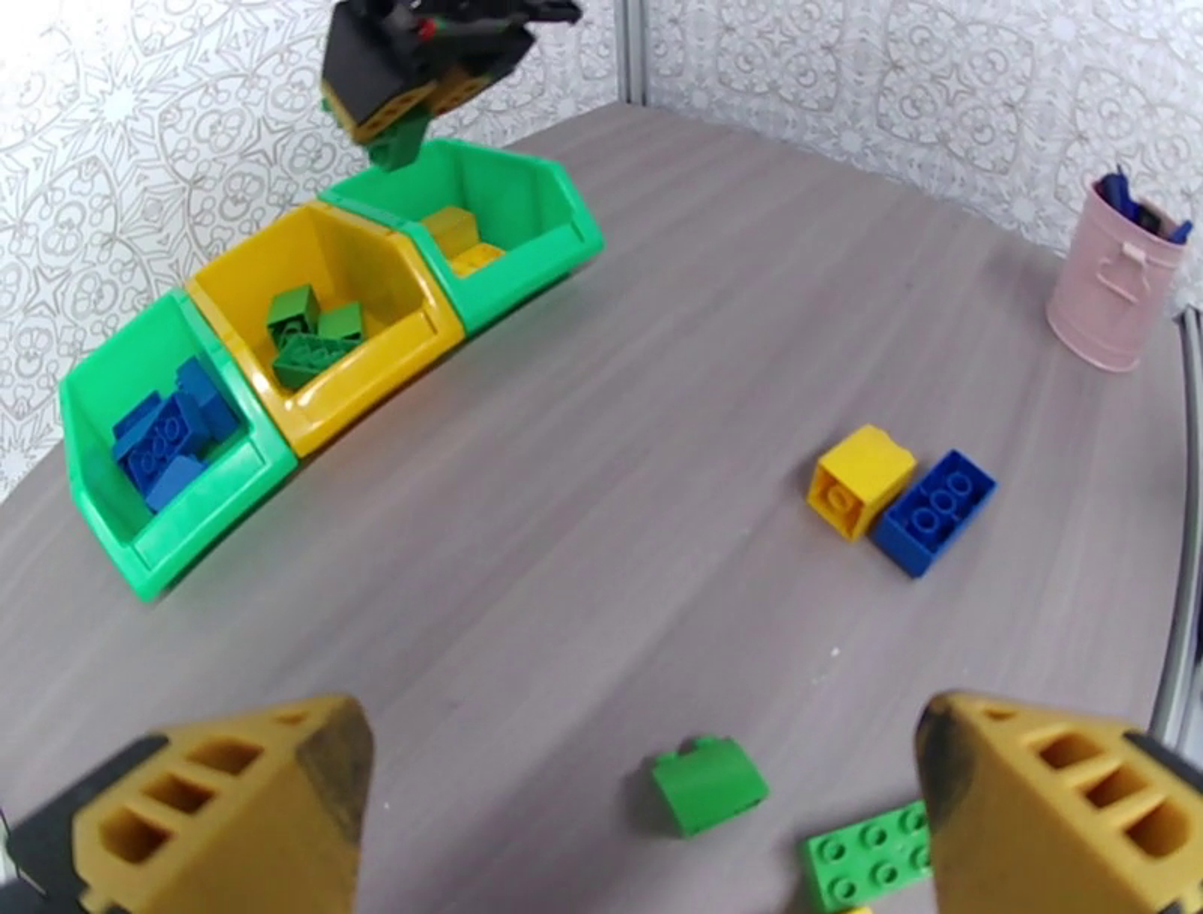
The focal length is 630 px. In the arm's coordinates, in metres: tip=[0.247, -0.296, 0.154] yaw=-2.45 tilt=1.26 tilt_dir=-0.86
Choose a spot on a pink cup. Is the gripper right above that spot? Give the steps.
Pink cup: at (1109, 287)
Where the gripper would land: (644, 846)
Offset right in the picture ≈ 0.323 m
Offset up in the picture ≈ 0.268 m
Picture right, in the arm's axes = (cos(yaw), sin(yaw)) = (cos(-2.45), sin(-2.45)) = (-0.770, -0.638)
Picture up, in the arm's axes = (-sin(yaw), cos(yaw)) = (0.638, -0.770)
Move = offset right * picture right + offset up * picture up = 0.323 * (-0.770, -0.638) + 0.268 * (0.638, -0.770) = (-0.078, -0.412) m
Goal = tip + move = (0.247, -0.296) + (-0.078, -0.412) = (0.169, -0.708) m
Length of the move = sqrt((-0.078)^2 + (-0.412)^2) = 0.419 m
Lined up (within 0.02 m)? 0.419 >= 0.02, so no
